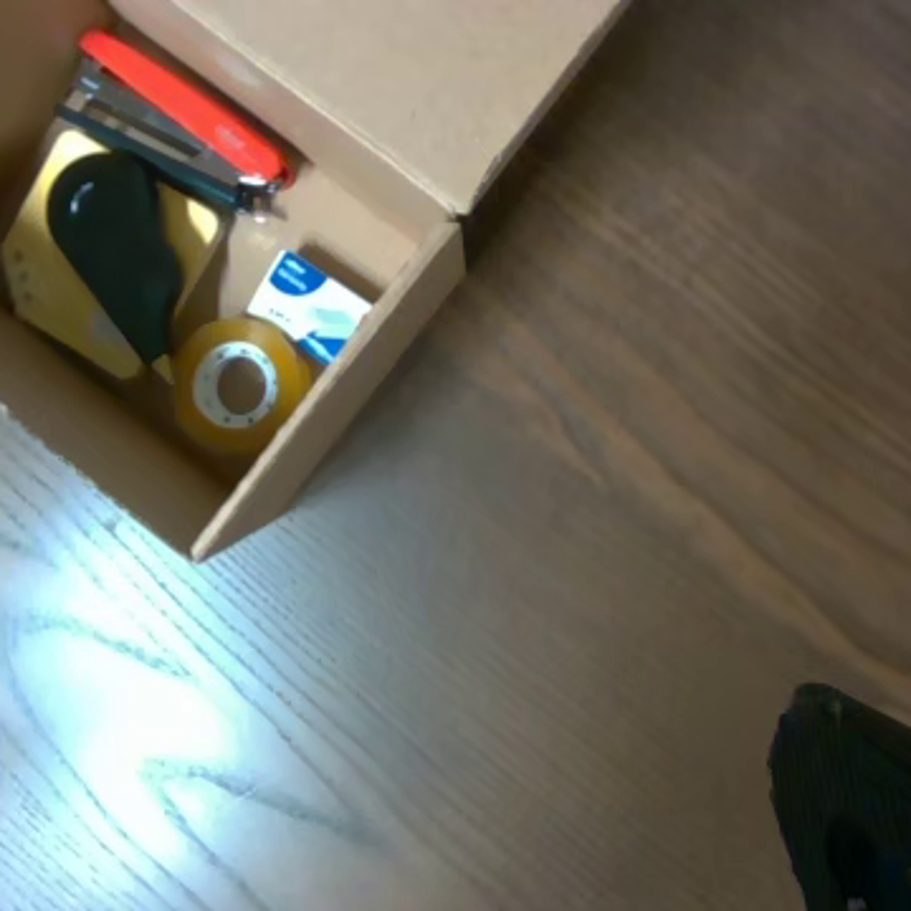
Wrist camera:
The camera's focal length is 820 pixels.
Moving the tape roll away from the photo's centre by pushing: which side is the pusher on, left or right?
right

A hand reaching in from which edge of the photo is more likely to knock the tape roll, left or right?
left

Which is safer from a crop that removes the bottom part of the photo, the tape roll or the flap lid?
the flap lid

